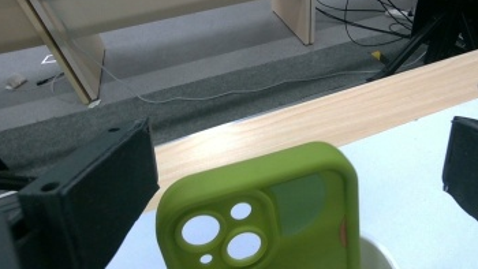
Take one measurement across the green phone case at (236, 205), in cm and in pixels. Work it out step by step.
Physical size: about 7.5 cm
Opposite edges: (159, 205), (358, 205)
Size in the image = 358 - 159 = 199 px
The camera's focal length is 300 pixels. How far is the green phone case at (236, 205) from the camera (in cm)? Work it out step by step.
Depth = focal length * physical size / size in the image = 300 * 7.5 / 199 = 11.3 cm
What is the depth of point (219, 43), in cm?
187.1
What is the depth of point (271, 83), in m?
1.509
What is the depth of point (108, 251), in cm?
6.5
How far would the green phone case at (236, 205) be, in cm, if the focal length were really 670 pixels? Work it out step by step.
Depth = focal length * physical size / size in the image = 670 * 7.5 / 199 = 25.3 cm
